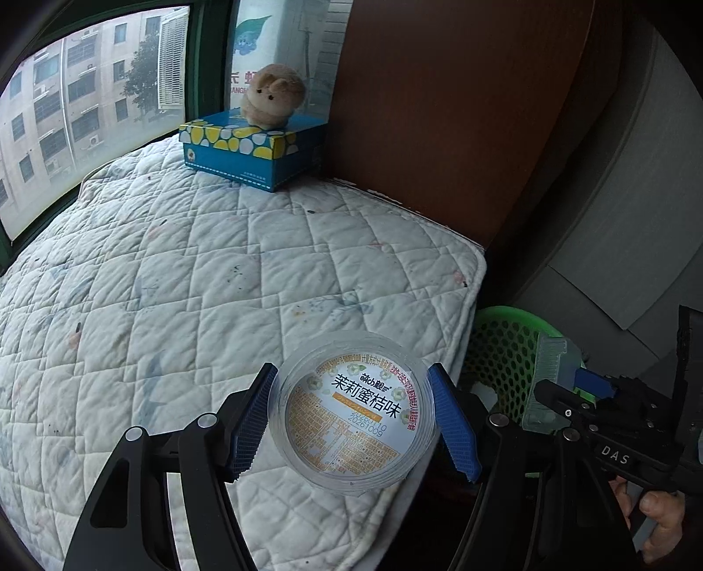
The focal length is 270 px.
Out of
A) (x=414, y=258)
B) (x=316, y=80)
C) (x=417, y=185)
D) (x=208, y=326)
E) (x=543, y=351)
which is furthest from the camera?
(x=316, y=80)

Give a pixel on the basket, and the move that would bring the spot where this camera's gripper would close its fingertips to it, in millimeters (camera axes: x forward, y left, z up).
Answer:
[501,347], offset (292, -268, -52)

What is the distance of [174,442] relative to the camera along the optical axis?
0.064 metres

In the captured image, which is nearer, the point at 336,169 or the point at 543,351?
the point at 543,351

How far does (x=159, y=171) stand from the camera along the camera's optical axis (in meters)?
0.380

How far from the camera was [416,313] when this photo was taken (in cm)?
26.4

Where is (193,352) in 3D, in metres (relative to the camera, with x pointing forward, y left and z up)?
(0.202, 0.135, -0.047)

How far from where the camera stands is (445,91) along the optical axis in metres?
0.248

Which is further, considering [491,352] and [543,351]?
[491,352]

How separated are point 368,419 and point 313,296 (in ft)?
0.568

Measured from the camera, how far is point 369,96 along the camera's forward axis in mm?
296

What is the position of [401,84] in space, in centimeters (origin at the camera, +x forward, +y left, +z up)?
(26.7, -6.7, 27.9)

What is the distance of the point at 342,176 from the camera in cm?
40.6

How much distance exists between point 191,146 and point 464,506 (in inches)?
31.89

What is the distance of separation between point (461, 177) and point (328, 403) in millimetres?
339

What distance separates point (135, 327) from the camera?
201mm

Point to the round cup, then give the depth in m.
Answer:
[354, 411], 0.104 m

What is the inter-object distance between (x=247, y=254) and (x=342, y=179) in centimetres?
21.9

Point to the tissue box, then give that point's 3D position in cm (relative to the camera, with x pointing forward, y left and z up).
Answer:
(255, 149), at (30.7, 12.8, 19.9)

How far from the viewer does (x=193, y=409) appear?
0.568ft
